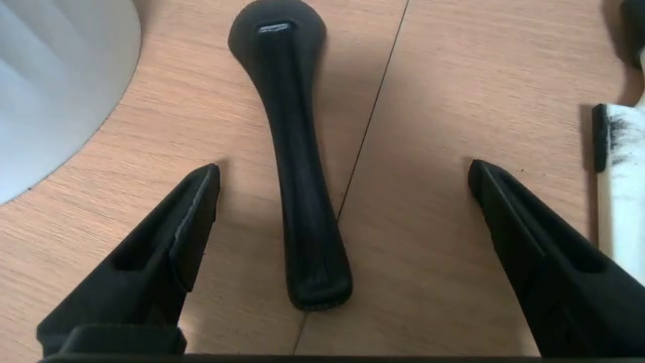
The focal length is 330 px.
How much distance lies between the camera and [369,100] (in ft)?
0.50

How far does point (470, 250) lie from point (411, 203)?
0.096 ft

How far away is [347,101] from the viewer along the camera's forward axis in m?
0.15

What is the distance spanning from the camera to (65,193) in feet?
0.48

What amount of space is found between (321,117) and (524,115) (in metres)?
0.09

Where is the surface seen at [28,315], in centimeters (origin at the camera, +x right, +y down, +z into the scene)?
(-12.0, 5.4, 13.4)

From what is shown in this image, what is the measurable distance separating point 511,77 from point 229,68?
13.5 centimetres

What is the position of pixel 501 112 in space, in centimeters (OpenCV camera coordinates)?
(8.1, -3.1, 14.6)

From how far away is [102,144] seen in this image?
0.15 metres

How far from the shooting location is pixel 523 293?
91 mm

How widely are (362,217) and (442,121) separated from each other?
0.187 ft

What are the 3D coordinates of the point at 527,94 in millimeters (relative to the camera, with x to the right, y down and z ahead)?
(94, -40, 148)

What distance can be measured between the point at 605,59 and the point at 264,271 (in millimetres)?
182

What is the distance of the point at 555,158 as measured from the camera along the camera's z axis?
0.456 ft

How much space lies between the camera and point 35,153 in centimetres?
13.6

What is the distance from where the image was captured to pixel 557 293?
7.8 centimetres

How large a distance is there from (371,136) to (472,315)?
82mm

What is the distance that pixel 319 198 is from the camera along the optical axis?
13.1 cm
